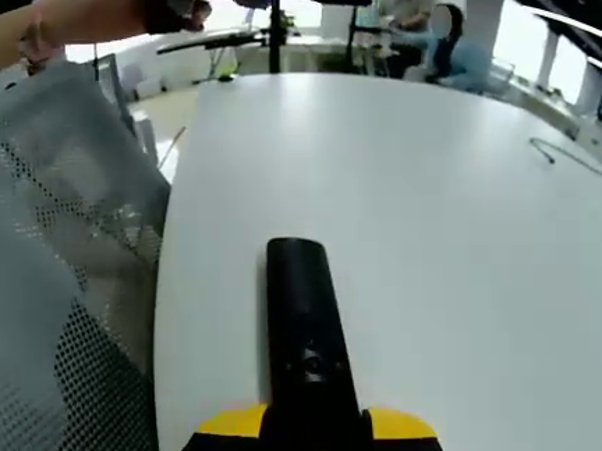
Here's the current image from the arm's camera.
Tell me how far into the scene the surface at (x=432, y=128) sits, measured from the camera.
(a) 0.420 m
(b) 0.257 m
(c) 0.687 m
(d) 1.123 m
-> (a)
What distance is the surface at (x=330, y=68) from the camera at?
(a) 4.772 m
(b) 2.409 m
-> (b)
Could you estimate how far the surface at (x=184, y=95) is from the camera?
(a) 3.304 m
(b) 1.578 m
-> (a)
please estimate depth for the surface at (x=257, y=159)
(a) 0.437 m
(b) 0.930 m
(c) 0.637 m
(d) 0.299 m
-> (d)
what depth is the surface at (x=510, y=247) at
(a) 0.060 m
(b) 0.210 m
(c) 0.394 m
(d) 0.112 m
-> (b)
